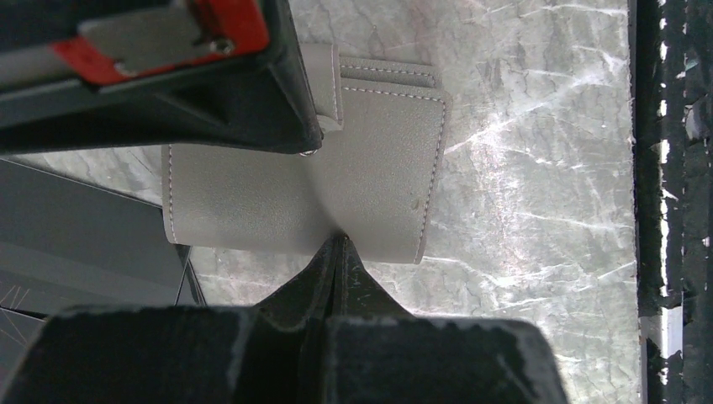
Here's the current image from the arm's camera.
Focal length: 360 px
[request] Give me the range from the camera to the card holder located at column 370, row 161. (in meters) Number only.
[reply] 0.142
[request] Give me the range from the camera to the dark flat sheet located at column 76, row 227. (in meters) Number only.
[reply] 0.157
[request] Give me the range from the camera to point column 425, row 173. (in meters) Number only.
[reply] 0.145
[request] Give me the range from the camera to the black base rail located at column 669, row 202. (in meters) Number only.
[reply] 0.159
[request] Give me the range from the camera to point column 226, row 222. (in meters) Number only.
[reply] 0.144
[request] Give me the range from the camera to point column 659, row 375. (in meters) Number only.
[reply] 0.187
